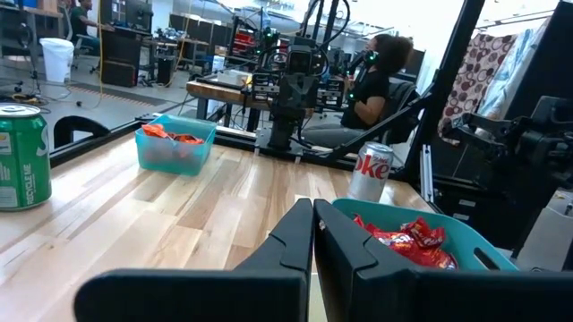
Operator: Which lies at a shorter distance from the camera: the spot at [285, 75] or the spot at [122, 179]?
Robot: spot at [122, 179]
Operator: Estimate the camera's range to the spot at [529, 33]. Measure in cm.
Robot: 245.7
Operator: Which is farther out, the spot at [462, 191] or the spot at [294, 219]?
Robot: spot at [462, 191]
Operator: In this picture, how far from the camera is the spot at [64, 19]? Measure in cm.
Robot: 440.7
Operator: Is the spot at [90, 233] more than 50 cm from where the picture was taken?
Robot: No.
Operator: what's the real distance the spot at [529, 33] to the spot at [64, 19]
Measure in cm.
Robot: 595.2
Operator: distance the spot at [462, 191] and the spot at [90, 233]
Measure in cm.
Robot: 84.0
